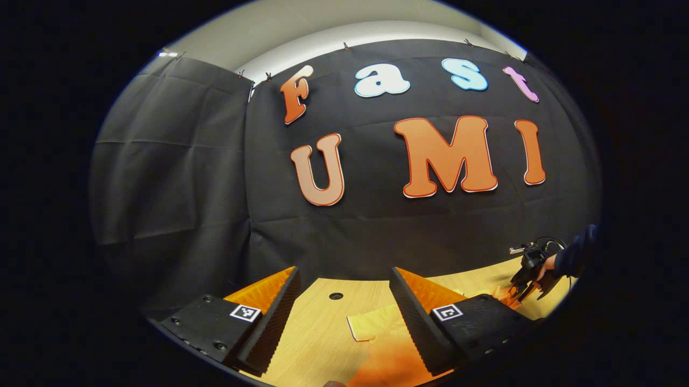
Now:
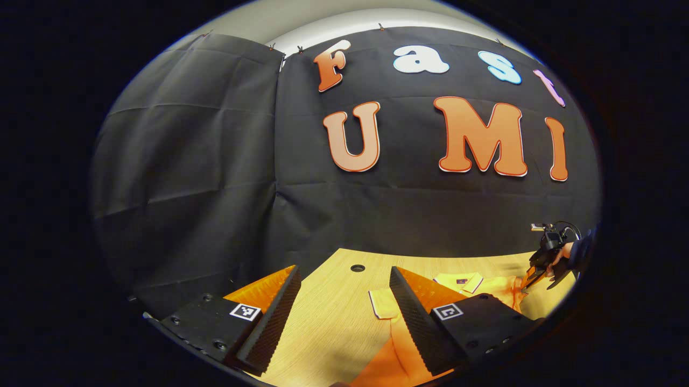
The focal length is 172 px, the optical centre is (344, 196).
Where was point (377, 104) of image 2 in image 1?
[338, 136]
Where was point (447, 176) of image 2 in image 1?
[412, 201]
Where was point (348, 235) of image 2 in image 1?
[324, 266]
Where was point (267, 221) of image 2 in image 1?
[246, 256]
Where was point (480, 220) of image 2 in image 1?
[454, 239]
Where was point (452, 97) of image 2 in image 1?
[412, 118]
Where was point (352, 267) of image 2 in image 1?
[330, 296]
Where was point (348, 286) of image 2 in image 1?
[327, 313]
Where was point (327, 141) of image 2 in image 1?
[296, 175]
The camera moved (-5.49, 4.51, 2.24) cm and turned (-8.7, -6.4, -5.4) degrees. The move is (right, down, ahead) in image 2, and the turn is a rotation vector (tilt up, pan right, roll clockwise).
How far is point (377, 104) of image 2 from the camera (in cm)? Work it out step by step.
In image 1: (338, 136)
Lens distortion: too large to triangulate
Estimated depth ≈ 61.0 cm
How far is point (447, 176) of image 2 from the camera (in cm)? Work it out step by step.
In image 1: (412, 201)
Lens distortion: too large to triangulate
Estimated depth ≈ 54.8 cm
